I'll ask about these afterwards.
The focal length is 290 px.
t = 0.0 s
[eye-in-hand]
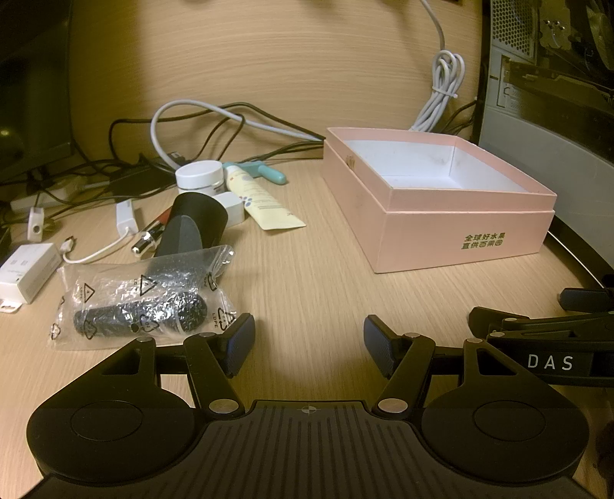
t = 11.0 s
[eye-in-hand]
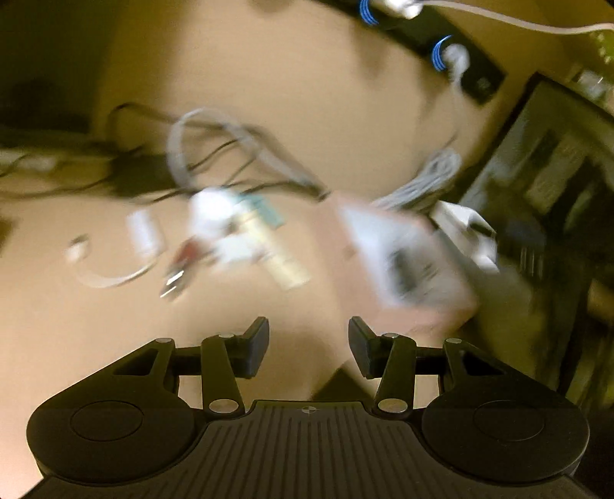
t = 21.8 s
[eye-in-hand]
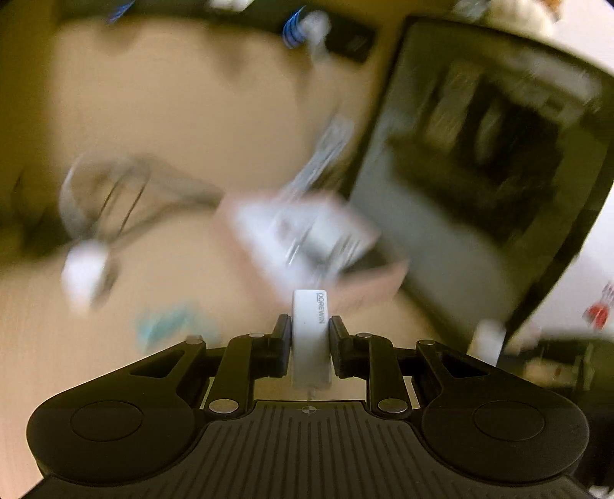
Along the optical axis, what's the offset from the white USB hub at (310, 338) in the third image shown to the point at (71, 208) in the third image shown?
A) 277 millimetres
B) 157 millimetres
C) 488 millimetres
B
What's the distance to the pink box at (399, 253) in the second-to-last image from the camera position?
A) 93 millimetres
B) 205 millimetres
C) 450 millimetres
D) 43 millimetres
C
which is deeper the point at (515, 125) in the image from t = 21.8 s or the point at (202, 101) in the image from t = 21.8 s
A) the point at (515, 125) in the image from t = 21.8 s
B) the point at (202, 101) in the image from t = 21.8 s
B
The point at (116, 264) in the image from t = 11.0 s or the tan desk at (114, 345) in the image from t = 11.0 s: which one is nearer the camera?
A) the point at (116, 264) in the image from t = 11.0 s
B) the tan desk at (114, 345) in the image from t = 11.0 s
B
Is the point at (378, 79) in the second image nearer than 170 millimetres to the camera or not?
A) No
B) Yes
A
